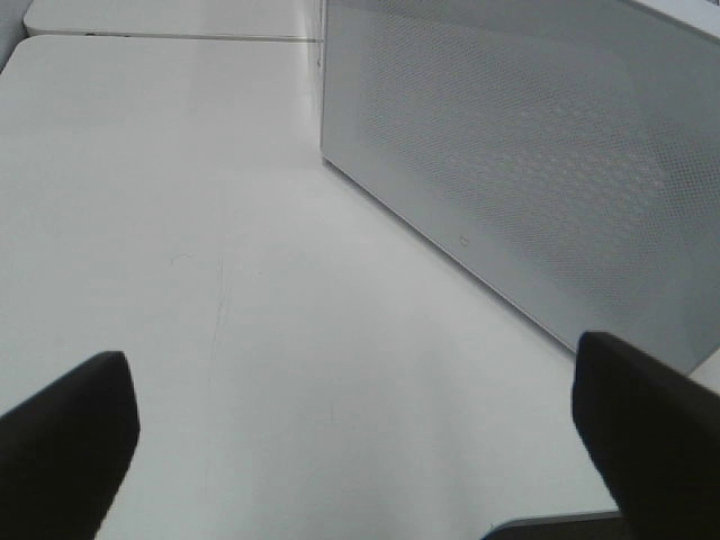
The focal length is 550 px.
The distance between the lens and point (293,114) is 61.3 centimeters.
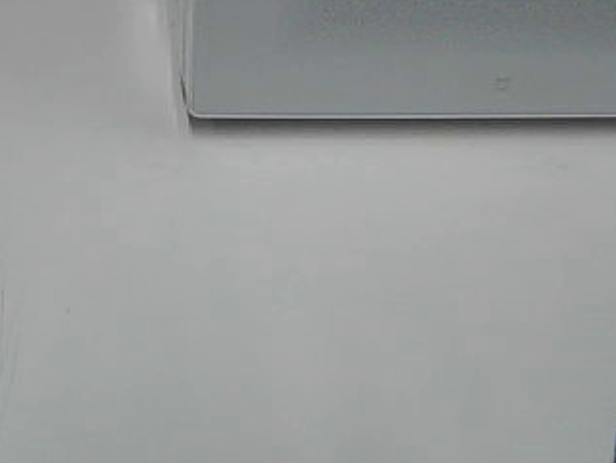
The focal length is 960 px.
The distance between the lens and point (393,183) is 55.0 centimeters.
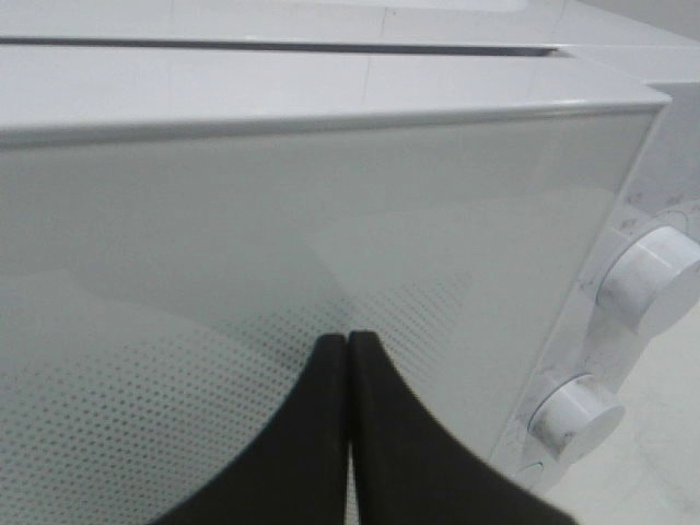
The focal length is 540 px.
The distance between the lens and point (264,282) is 10.6 centimeters.
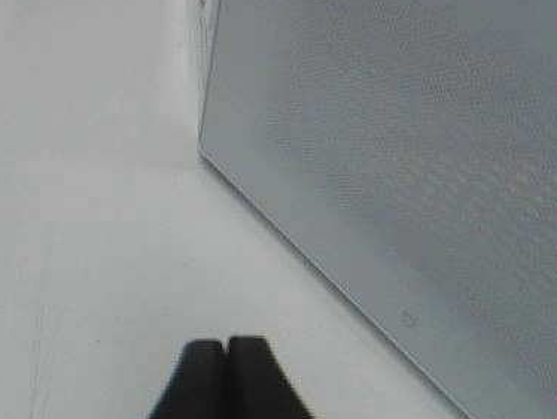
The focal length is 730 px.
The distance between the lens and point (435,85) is 31.3 centimeters.
